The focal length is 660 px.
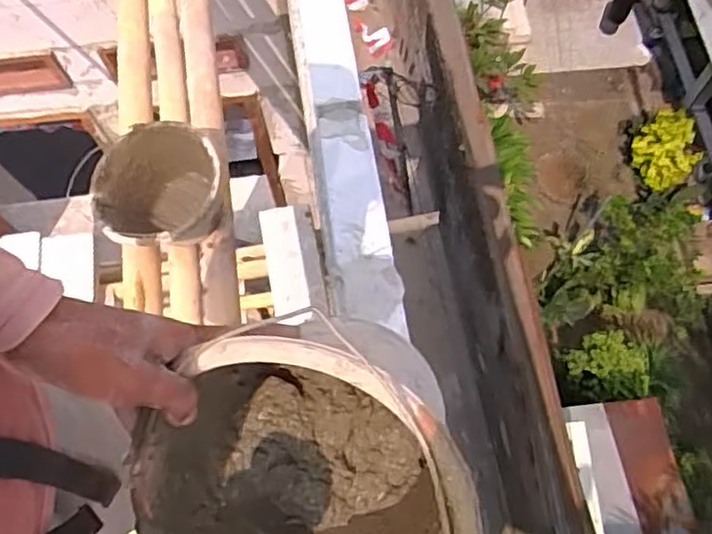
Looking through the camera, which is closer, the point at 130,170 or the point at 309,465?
the point at 309,465

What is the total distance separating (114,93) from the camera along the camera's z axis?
7.596 feet

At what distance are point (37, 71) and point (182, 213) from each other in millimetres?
1205

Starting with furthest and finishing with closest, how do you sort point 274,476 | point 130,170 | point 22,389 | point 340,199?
1. point 130,170
2. point 340,199
3. point 274,476
4. point 22,389

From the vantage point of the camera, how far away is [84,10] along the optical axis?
1.98 metres

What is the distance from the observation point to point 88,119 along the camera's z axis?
2429mm

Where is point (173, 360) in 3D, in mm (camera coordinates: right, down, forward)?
(-115, 59, 416)

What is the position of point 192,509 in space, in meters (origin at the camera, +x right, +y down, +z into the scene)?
(-0.124, 0.183, 0.500)

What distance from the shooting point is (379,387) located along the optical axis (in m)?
0.39

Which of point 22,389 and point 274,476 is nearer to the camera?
point 22,389

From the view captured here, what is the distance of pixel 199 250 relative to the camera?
1.32 meters

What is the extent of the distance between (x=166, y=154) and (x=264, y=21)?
3.254 ft

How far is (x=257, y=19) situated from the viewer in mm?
2087

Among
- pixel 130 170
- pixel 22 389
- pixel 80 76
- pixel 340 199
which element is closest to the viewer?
pixel 22 389

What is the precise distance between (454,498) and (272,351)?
0.14 metres

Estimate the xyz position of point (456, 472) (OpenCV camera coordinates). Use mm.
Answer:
(60, 123, 395)

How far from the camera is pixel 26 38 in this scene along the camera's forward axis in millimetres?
2070

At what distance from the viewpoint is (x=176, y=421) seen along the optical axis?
0.42 metres

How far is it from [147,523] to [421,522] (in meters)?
0.21

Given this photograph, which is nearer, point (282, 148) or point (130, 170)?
point (130, 170)

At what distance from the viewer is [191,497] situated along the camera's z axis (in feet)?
1.64

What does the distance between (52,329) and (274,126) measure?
7.736ft

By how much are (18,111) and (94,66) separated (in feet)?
1.32
